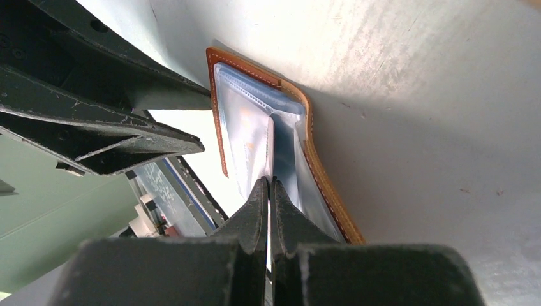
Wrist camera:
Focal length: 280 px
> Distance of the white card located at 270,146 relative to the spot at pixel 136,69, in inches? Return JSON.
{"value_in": 3.9}
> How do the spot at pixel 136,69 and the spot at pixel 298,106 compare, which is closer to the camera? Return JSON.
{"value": "spot at pixel 298,106"}
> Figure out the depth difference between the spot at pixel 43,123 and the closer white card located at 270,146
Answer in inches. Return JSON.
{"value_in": 0.9}
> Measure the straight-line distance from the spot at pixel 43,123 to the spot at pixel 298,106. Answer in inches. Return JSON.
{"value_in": 5.8}
